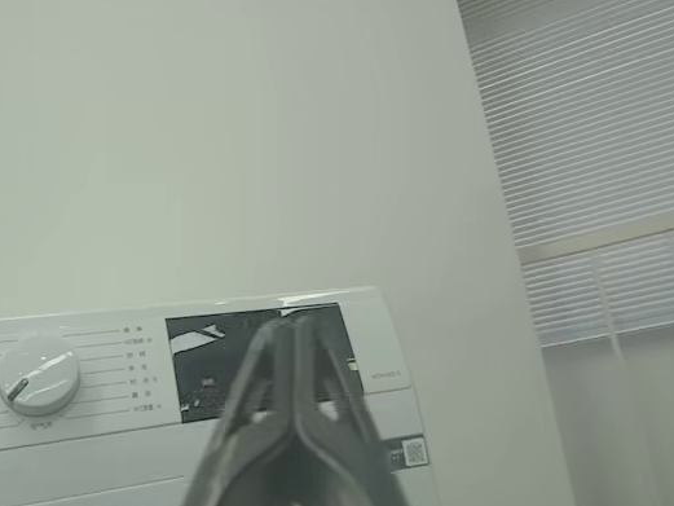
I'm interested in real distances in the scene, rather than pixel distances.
(1) Between the spot at (132, 484) and the spot at (622, 152), what's the distance? A rough figure will do. Say it as you would aloud.
Solution: One hundred sixty-eight centimetres.
(2) How do the spot at (622, 152) and the spot at (440, 201) compare, which is closer to the camera?
Solution: The spot at (440, 201).
(3) Which sits closer to the camera, the spot at (565, 27) or the spot at (382, 207), in this frame?
Solution: The spot at (382, 207).
(4) From the camera, how far is the spot at (558, 65)? A rough figure will do. Say it as you would aloud.
Solution: One hundred eighty centimetres.
(5) depth of the spot at (132, 484)
A rough figure will do. Say it as you would aloud.
Solution: Forty-three centimetres.
(6) What's the distance to the spot at (604, 474) from the camera position? A rough figure will do. Say it as you would aloud.
Solution: One hundred seventy-five centimetres.
(7) how far the spot at (440, 201) from the spot at (604, 474)
A rough figure will do. Say it as you would aloud.
Solution: Ninety-nine centimetres.
